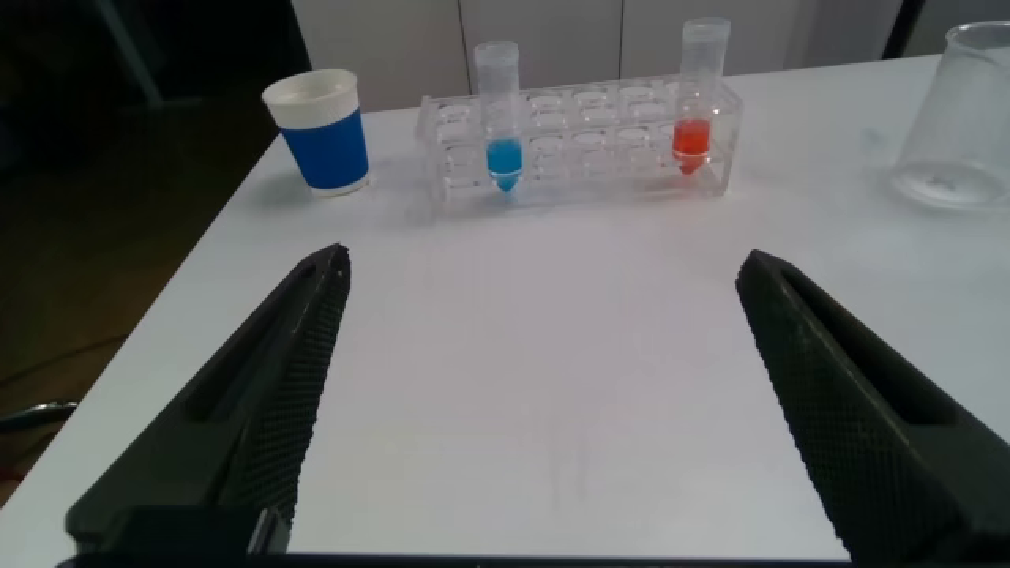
Can you estimate how long the blue-and-white paper cup is?
Options: 0.075 m | 0.107 m
Answer: 0.107 m
Any idea how wide the blue-and-white paper cup is?
Options: 0.096 m | 0.218 m | 0.144 m | 0.064 m
Answer: 0.064 m
